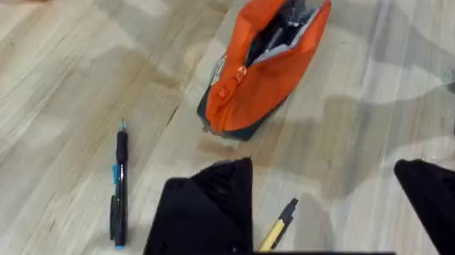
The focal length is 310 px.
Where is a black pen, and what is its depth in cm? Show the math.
Position in the image: (118, 209)
Opposite edges: (117, 248), (119, 129)
Span in the image = √((119 − 117)² + (248 − 129)²) = 119 px
Actual span ≈ 13.2 cm
Distance = focal length × actual span ÷ span in the image = 310 × 13.2 ÷ 119 = 34.4 cm
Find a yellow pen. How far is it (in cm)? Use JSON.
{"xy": [281, 225], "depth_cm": 36.2}
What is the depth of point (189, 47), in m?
0.43
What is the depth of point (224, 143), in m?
0.39
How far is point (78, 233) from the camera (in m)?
0.33
